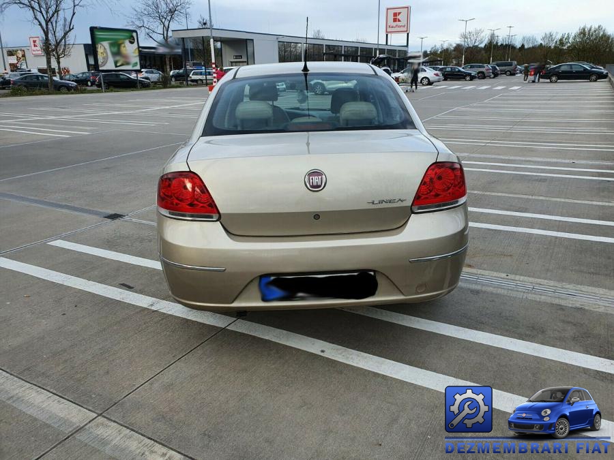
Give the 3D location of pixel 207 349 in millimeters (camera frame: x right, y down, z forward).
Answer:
(-613, 737, 3018)

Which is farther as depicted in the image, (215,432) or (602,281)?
(602,281)

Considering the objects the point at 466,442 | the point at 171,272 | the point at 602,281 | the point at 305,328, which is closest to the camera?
the point at 466,442

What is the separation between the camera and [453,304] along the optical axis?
11.6 ft

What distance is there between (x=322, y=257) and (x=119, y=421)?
1.28 metres

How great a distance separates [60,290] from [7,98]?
34.1 metres

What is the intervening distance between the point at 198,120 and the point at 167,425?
6.68 feet

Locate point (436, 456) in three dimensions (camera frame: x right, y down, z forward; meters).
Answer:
(0.57, 1.00, 2.15)

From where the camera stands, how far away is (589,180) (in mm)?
7211

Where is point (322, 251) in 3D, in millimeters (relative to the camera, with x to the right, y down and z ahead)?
(78, 111, 2484)

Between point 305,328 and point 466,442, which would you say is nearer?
point 466,442

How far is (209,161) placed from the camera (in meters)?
2.58

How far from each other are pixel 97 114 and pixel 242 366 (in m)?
19.4

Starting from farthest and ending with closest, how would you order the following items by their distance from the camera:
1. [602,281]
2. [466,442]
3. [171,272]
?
[602,281] → [171,272] → [466,442]

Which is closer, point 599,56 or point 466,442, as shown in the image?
point 466,442

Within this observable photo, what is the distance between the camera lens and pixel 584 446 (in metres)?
2.18

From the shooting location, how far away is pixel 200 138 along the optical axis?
10.2 feet

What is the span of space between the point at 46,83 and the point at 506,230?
4136cm

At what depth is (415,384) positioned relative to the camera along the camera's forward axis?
2.63m

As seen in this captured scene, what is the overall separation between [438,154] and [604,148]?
916 cm

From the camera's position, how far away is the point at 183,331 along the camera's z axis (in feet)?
10.6

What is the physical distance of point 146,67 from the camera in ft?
212

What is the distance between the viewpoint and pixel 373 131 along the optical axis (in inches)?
120
